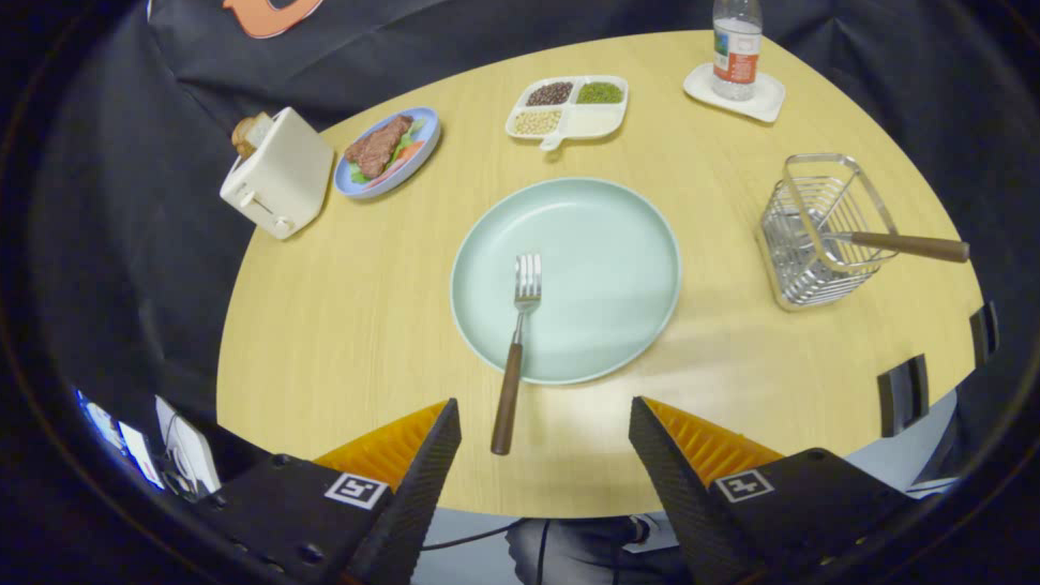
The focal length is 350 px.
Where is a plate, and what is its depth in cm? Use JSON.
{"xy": [606, 236], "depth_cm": 31.6}
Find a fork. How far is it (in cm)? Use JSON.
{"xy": [517, 345], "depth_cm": 25.5}
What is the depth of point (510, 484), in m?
0.212
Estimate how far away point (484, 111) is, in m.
0.507
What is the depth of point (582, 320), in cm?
28.1
